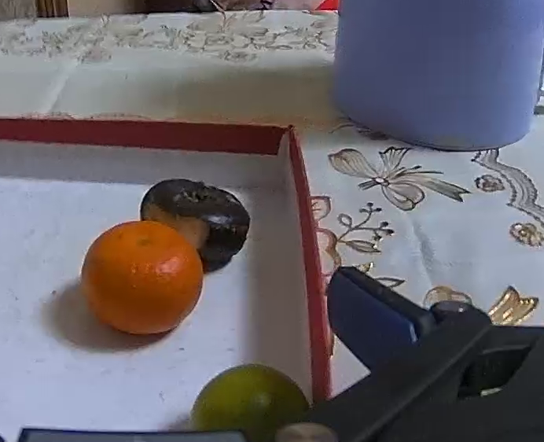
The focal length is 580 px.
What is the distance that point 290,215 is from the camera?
258 mm

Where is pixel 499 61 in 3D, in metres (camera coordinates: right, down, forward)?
(0.141, -0.088, 0.326)

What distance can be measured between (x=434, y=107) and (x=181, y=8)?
0.899m

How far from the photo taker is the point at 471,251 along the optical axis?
0.259m

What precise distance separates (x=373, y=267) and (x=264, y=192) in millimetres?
68

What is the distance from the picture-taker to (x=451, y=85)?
33.1 cm

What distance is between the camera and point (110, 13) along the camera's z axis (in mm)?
1128

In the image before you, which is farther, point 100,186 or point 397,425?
point 100,186

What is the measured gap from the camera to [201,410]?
0.518 ft

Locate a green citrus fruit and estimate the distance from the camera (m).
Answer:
(250, 401), 0.154 m

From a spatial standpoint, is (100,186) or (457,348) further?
(100,186)

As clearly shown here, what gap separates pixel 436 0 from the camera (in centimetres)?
31.2

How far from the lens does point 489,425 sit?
0.065 meters

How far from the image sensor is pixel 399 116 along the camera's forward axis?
35.0 cm

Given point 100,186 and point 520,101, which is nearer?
point 100,186

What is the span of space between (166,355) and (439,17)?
0.239 m

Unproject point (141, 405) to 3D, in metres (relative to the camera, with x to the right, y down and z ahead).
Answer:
(-0.040, 0.061, 0.182)

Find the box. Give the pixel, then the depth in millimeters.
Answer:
[296, 172], 254 millimeters

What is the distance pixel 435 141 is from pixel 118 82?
0.760 ft
